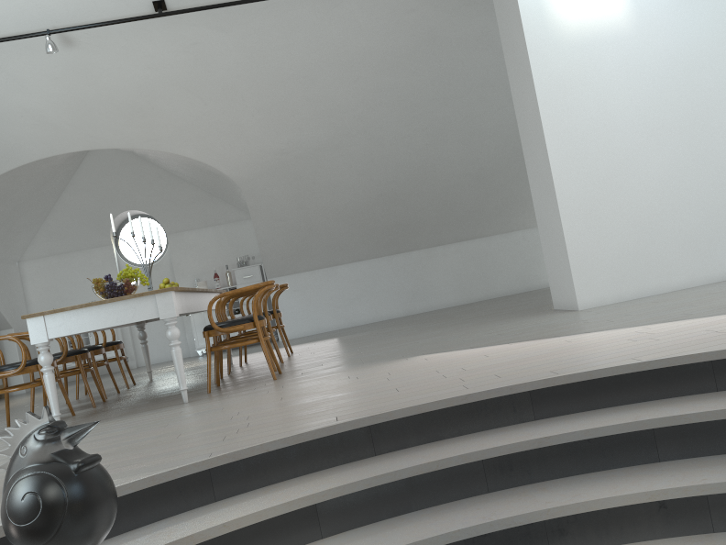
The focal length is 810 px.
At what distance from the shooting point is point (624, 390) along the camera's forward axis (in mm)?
3502

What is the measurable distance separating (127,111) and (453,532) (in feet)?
23.8

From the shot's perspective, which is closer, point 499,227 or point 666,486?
point 666,486

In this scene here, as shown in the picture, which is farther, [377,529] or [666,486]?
[377,529]

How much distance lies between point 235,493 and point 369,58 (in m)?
6.60

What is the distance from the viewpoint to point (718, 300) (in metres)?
5.37

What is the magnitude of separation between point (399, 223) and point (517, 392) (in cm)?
782

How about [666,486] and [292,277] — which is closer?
[666,486]

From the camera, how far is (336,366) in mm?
6097

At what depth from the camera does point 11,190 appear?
10108 mm

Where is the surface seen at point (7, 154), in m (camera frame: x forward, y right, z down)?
(9.09, -3.91, -1.30)

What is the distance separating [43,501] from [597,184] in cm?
552

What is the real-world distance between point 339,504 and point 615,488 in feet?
3.37

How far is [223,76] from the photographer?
882 centimetres

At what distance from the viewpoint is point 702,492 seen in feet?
9.14

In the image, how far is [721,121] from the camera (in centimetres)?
690

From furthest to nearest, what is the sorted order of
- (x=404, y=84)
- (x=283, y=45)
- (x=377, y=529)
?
(x=404, y=84)
(x=283, y=45)
(x=377, y=529)

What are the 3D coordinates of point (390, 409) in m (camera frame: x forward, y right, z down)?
(3.56, 0.12, 0.60)

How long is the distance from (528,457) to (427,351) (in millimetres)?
2630

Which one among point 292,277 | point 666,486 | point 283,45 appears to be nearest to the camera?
point 666,486

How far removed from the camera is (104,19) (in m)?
8.04

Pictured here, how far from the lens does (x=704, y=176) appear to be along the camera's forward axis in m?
6.88

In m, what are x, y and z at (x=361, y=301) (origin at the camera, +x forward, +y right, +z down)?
(11.77, -0.02, 0.42)
